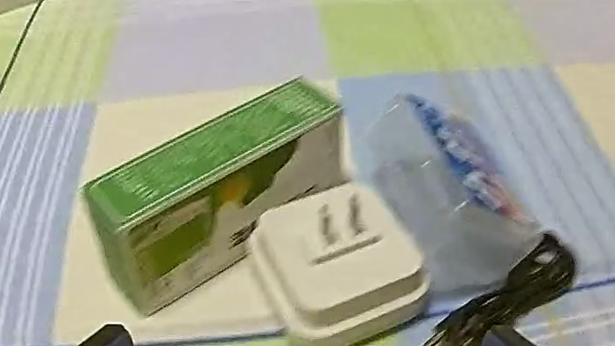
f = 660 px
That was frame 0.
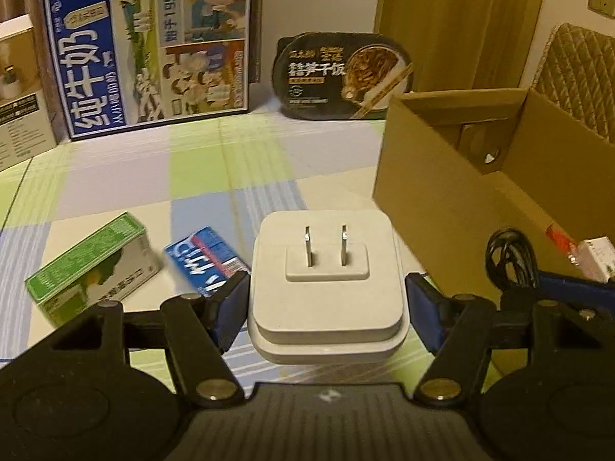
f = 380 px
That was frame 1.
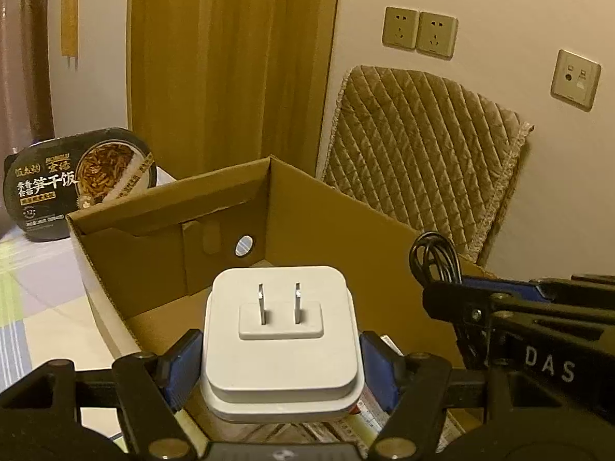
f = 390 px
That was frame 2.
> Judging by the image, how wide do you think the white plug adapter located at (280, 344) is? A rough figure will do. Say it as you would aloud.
five centimetres
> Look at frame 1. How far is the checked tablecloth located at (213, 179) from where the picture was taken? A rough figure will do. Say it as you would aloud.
forty-three centimetres
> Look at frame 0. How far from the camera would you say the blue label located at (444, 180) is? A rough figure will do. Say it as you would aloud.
twenty-six centimetres
